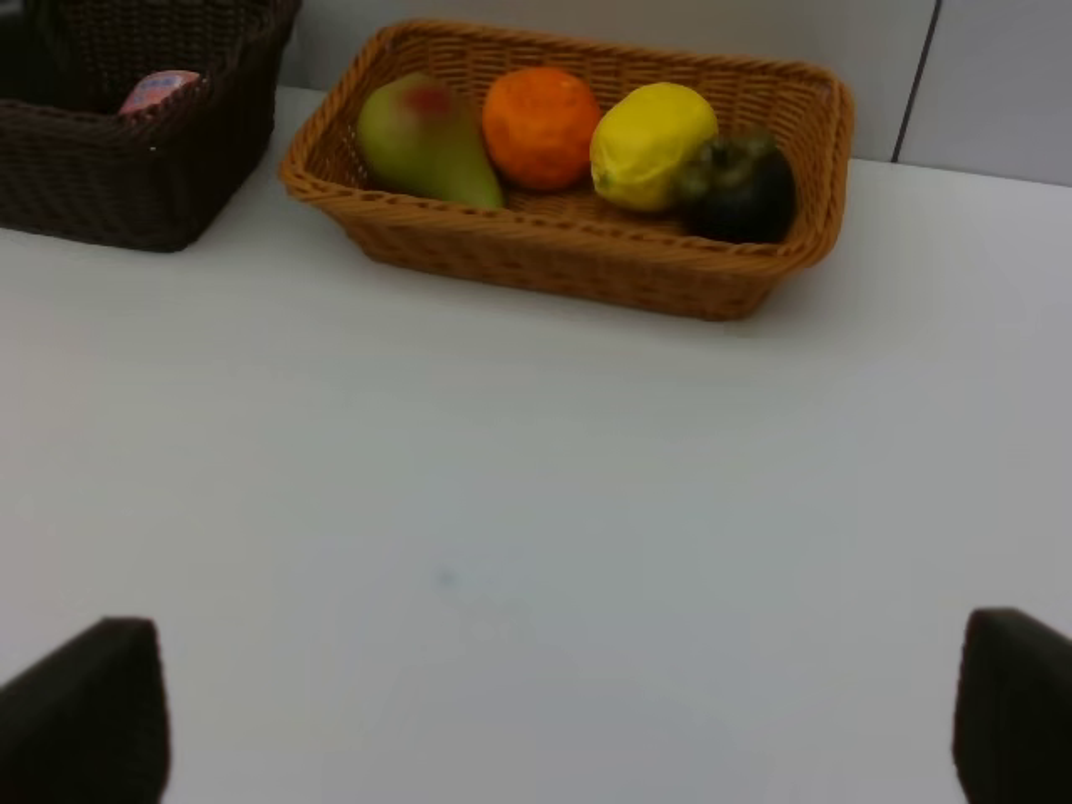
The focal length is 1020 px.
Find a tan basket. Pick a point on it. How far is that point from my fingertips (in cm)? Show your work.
Where the fingertips would meet: pixel (562, 660), depth: about 12.0 cm
Tan basket: pixel (553, 252), depth: about 52.3 cm
Ahead = object depth - fingertip depth = 52.3 - 12.0 = 40.3 cm
Right of the fingertips: about 0.4 cm
Down from the fingertips: about -10.9 cm
Total distance = sqrt(ahead^2 + right^2 + down^2) = sqrt(40.3^2 + 0.4^2 + (-10.9)^2) = 41.7 cm
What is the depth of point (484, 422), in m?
0.505
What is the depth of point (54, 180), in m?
0.549
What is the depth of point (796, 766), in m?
0.388
